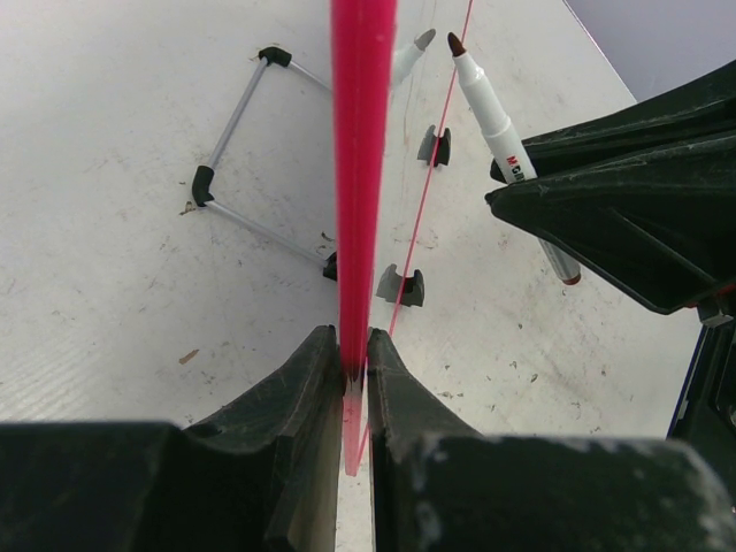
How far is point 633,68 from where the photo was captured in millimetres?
759

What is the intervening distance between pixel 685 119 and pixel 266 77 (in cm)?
29.8

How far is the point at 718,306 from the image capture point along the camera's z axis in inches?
6.91

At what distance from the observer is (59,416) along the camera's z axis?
23.8cm

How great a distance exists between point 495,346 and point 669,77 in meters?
0.60

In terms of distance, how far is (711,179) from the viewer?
0.474 feet

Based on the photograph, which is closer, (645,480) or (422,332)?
(645,480)

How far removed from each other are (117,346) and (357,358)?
0.20m

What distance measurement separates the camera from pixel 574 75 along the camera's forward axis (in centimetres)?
63.9

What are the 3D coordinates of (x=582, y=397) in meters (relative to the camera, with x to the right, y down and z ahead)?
(0.190, 0.107, 0.436)

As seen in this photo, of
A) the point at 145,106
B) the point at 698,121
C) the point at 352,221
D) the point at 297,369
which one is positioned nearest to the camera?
the point at 352,221

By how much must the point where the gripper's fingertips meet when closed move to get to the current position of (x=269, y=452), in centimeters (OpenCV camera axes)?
(-0.7, 0.1, -9.3)

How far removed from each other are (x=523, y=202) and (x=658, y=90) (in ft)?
2.46

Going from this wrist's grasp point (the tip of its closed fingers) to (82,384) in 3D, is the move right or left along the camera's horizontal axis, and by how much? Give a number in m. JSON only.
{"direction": "left", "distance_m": 0.139}

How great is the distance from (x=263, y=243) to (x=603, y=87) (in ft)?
1.85

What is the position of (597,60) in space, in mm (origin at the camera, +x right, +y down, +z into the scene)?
(320, -301, 691)

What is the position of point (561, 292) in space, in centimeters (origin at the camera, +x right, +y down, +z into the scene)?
(18.5, 1.6, 47.2)

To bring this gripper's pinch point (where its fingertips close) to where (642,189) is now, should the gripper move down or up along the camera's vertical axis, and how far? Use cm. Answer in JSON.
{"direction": "up", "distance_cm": 4.6}

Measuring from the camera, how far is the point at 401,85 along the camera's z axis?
455mm

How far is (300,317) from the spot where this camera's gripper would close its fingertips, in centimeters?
17.8

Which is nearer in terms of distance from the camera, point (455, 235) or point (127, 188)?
point (127, 188)

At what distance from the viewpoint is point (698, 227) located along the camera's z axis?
16.5 cm

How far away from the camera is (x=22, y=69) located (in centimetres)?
28.5

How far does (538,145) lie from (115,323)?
0.742 feet

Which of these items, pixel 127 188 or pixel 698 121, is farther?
pixel 127 188

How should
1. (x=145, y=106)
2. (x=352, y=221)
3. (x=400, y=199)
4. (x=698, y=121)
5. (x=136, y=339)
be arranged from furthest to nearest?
1. (x=400, y=199)
2. (x=145, y=106)
3. (x=136, y=339)
4. (x=698, y=121)
5. (x=352, y=221)

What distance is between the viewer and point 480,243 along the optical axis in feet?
1.43
